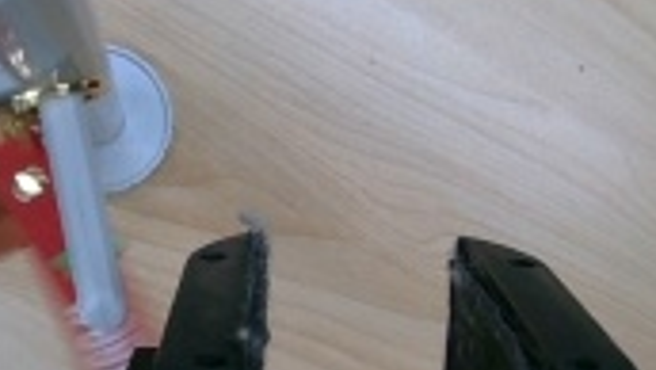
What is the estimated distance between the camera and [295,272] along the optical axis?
351 millimetres

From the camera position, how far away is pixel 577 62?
379mm

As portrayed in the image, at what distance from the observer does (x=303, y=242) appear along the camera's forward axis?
0.352m

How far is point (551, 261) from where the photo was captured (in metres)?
0.376

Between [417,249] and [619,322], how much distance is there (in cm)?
10.3

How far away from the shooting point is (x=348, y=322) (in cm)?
35.5

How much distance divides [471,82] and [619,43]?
72 millimetres

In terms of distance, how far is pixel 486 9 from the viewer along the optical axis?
37.0 centimetres

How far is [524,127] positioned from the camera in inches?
14.71

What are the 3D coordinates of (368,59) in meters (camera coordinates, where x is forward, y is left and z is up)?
(0.359, -0.016, 0.052)

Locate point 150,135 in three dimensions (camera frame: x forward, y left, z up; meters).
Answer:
(0.327, 0.070, 0.019)

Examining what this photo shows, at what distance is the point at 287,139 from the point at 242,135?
0.019 m

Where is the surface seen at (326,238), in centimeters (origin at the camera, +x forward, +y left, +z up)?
(35.4, 0.1, -2.3)

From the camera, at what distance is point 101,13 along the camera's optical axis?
13.25 inches

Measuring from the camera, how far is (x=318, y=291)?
0.353 metres
